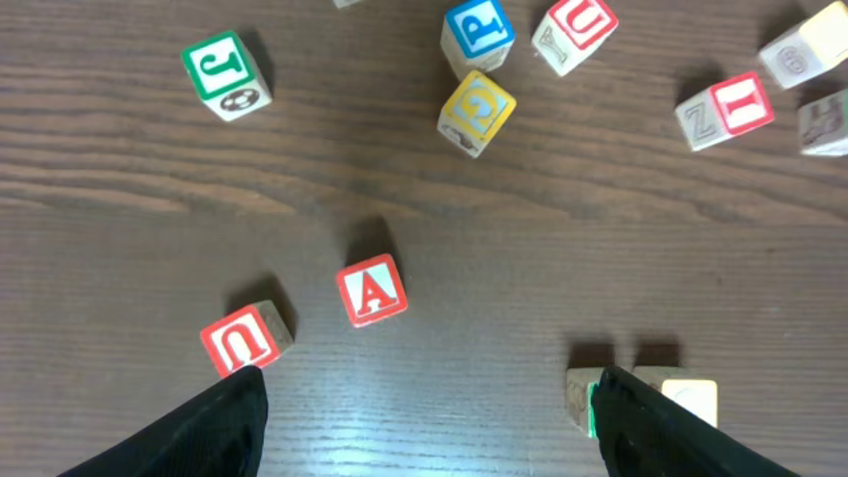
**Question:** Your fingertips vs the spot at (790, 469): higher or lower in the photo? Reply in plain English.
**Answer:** The fingertips are higher in the photo.

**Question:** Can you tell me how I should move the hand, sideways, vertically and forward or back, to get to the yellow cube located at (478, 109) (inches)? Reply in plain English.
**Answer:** Approximately 1.1 in right, 1.3 in up and 6.4 in forward.

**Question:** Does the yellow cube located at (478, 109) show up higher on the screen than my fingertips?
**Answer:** Yes.

